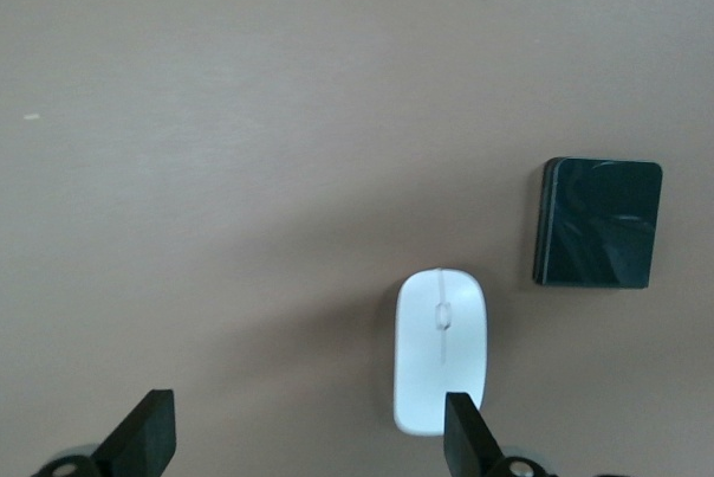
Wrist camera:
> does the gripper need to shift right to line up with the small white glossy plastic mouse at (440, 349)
yes
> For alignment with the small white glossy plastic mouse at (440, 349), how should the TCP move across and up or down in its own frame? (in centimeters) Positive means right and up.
(7.4, -2.5)
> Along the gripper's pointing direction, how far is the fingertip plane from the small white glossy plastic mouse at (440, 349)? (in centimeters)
12.2
